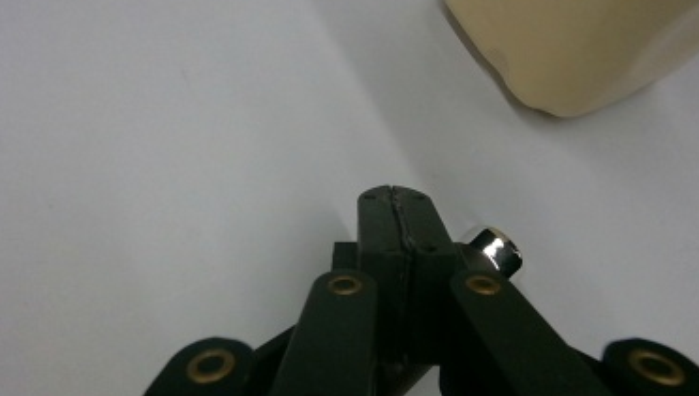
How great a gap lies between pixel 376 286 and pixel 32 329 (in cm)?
9.2

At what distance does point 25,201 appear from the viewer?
0.385 ft

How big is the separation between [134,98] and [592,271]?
160mm

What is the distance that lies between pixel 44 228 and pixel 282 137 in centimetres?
7.2

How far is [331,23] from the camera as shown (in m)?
0.158

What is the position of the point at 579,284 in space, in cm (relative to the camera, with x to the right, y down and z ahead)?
(7.3, 2.7, 12.8)

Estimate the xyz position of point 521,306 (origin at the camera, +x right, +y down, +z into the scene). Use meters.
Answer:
(0.026, 0.017, 0.062)

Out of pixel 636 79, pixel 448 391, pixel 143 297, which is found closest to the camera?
pixel 448 391

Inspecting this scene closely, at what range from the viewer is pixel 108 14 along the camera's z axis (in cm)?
14.7

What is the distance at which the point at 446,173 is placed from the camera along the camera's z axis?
0.138 metres

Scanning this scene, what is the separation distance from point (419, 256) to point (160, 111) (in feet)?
0.341

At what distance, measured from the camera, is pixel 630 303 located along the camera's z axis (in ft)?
0.417

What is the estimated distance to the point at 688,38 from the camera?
0.389 ft

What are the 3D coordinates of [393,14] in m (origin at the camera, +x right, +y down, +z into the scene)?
(0.018, -0.075, 0.165)

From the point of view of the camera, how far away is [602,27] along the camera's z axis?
0.107 m

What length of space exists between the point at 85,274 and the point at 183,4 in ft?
0.338

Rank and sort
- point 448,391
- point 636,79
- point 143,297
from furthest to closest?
point 636,79 → point 143,297 → point 448,391

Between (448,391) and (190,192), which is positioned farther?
(190,192)

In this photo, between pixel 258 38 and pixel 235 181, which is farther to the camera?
pixel 258 38

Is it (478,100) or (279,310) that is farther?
(478,100)

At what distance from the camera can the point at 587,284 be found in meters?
0.128

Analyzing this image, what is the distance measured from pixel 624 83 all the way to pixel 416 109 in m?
0.068

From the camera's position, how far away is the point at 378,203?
93 mm
